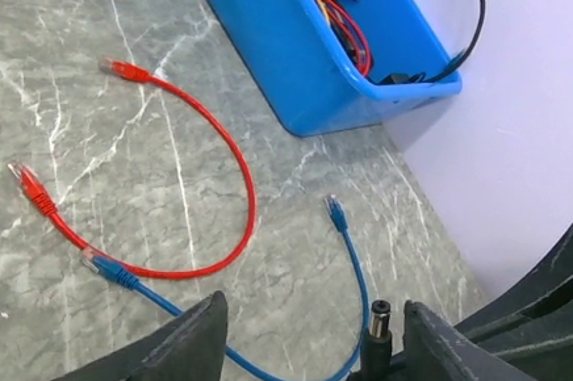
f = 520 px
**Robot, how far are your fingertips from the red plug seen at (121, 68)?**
39.7 cm

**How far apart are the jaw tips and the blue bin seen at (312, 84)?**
44.4 cm

